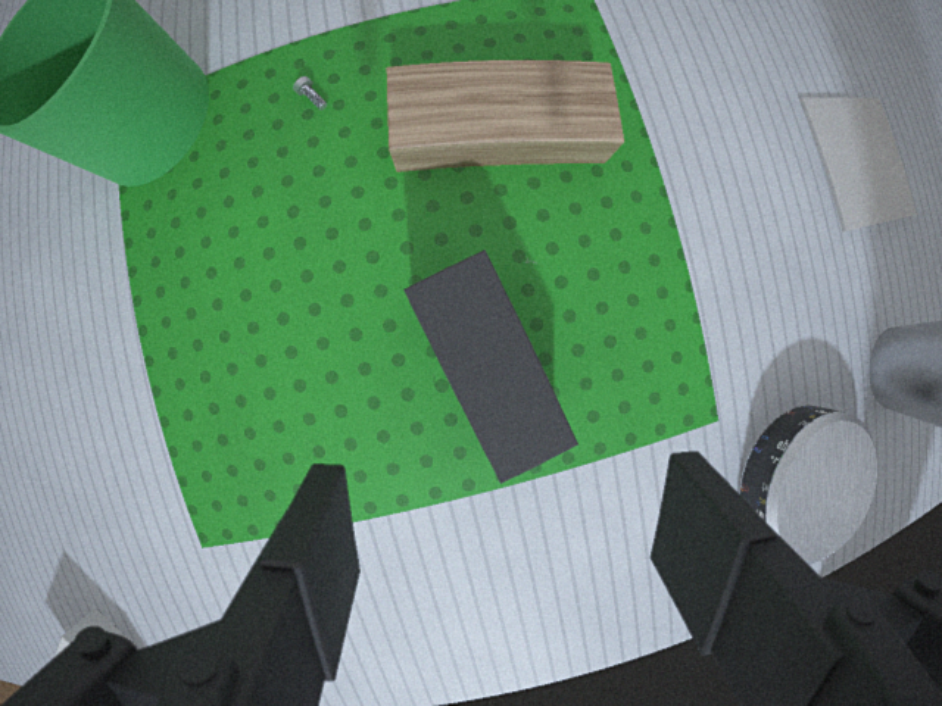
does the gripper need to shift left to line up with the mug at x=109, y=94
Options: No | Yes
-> Yes
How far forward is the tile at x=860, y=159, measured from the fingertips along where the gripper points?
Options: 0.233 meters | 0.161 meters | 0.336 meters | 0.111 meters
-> 0.161 meters
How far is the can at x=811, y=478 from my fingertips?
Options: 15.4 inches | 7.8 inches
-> 7.8 inches
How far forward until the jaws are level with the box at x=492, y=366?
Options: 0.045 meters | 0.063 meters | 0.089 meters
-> 0.089 meters
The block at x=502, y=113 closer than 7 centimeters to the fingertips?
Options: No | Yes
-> No
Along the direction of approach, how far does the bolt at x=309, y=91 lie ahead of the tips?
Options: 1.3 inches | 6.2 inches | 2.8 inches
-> 6.2 inches
